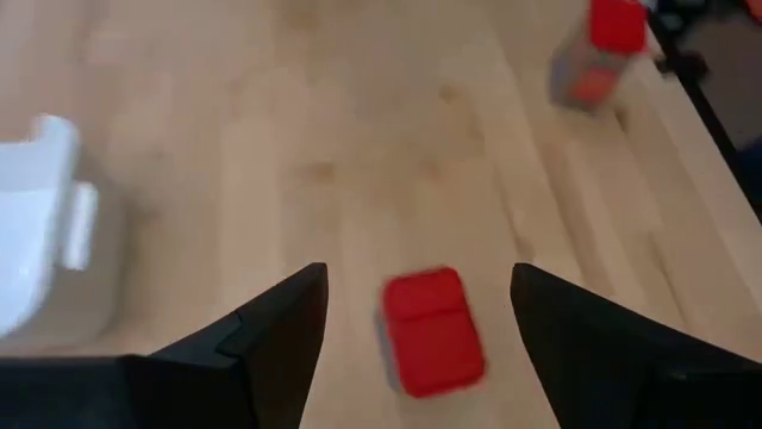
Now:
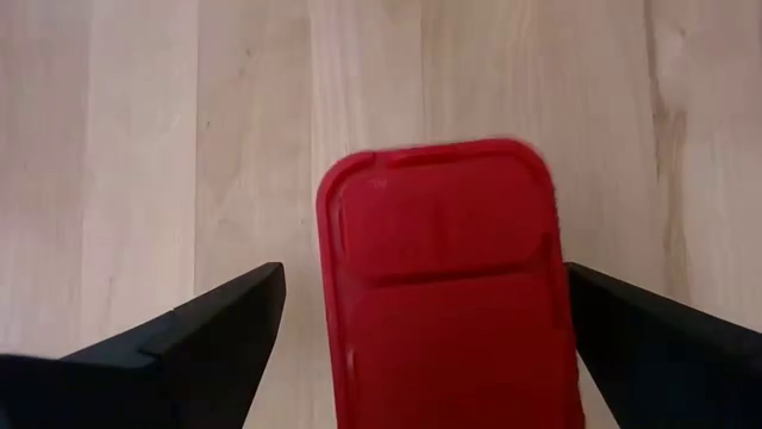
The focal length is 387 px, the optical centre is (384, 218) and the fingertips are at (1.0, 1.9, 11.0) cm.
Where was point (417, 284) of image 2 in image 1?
[420, 319]
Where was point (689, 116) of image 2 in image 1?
[532, 241]
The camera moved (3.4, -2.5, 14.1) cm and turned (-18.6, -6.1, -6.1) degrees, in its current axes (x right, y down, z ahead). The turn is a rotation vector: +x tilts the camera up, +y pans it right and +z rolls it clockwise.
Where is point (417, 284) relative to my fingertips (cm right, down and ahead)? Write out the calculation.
In image 1: (420, 319)
Lens distortion: small
With the camera's turn undone = (420, 319) rotated by (18.6, 6.1, 6.1) degrees = (456, 197)
Shift in y = 197 - 284 = -87 px
Pixels from centre = 197 - 218 = -21 px
Depth = (focal length * move down - pixels from centre * move ahead) / shift = (387 * (-2.5) - (-21) * 14.1) / (-87) = (-967.5 - (-296.1)) / (-87) = -671.4 / (-87) = 7.7 cm
Right of the camera = (x - centre x) * depth / focal length = (417 - 384) * 7.7 / 387 = 0.7 cm
Down from the camera = (y - centre y) * depth / focal length = (284 - 218) * 7.7 / 387 = 1.3 cm
From the fingertips = (right, down, depth) - fingertips = (0.7, 1.3, 7.7) - (1.0, 1.9, 11.0) = (-0.3, -0.6, -3.3) cm
Is that point where the fingertips would close? maybe
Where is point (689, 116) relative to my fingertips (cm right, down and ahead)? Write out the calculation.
In image 1: (532, 241)
Lens distortion: small
With the camera's turn undone = (532, 241) rotated by (18.6, 6.1, 6.1) degrees = (590, 131)
Shift in x = 590 - 689 = -99 px
Pixels from centre = 590 - 384 = 206 px
Depth = (focal length * move right - pixels from centre * move ahead) / shift = (387 * 3.4 - 206 * 14.1) / (-99) = (1315.8 - 2904.6) / (-99) = -1588.8 / (-99) = 16.0 cm
Right of the camera ≈ 12.8 cm
Down from the camera ≈ -4.3 cm
From the fingertips = (right, down, depth) - fingertips = (12.8, -4.3, 16.0) - (1.0, 1.9, 11.0) = (11.8, -6.2, 5.0) cm
Is that point where the fingertips would close? no
